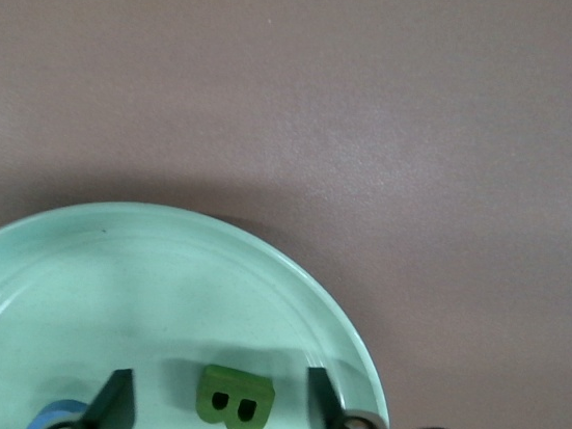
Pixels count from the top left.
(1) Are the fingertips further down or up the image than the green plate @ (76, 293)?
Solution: In the image, the fingertips appear further down.
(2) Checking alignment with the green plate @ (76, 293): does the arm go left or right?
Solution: Left, as far as I can tell.
